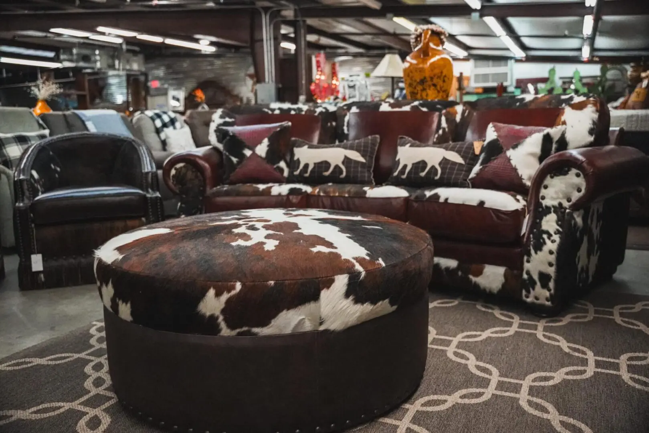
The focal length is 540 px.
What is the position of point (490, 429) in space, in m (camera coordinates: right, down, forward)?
(0.43, 0.55, 1.40)

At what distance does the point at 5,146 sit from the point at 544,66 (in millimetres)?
13446

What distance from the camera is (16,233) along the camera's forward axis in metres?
2.74

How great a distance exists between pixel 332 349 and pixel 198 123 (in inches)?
162

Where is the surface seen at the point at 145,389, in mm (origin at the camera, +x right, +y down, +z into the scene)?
(-457, 442, 1371)

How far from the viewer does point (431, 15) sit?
25.3ft

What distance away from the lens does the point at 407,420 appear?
1.44 meters

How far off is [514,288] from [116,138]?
2.44m

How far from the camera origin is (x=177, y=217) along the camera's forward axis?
3.47 metres

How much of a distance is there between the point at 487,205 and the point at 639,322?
2.46 feet

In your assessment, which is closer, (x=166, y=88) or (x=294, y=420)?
(x=294, y=420)

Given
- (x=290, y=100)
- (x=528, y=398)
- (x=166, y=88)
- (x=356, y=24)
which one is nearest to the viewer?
(x=528, y=398)

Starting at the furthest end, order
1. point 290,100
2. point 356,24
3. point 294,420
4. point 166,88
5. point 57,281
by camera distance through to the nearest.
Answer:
point 166,88
point 356,24
point 290,100
point 57,281
point 294,420

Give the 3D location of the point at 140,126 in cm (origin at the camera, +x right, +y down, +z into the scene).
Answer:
(-168, -82, 491)

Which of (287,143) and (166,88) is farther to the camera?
(166,88)

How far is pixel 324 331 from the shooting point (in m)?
1.29

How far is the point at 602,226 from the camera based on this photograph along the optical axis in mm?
2488

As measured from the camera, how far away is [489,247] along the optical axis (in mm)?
2330

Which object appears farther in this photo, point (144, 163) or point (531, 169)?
point (144, 163)

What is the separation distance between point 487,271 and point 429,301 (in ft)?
1.00

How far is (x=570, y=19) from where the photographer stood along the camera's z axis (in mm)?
8203

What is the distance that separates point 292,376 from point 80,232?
2012mm

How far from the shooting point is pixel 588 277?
242 cm
